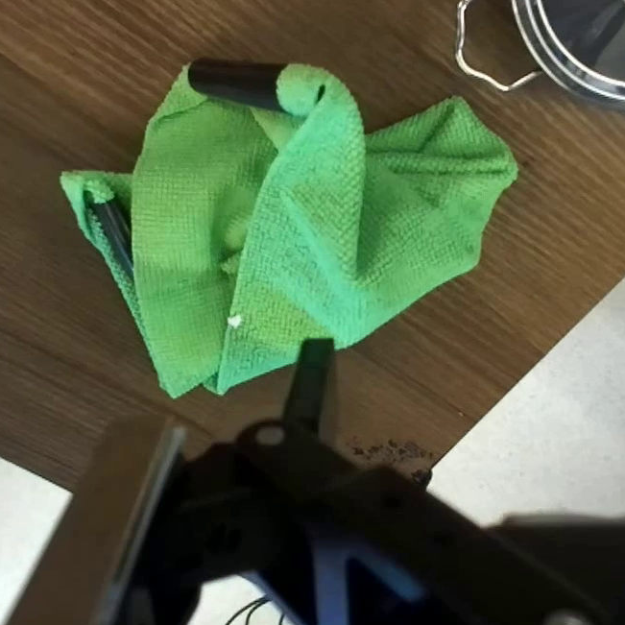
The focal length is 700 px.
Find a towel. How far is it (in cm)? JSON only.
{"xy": [306, 220], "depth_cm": 21.7}
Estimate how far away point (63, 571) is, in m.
0.09
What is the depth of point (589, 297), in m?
0.29
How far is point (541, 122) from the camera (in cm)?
26.3
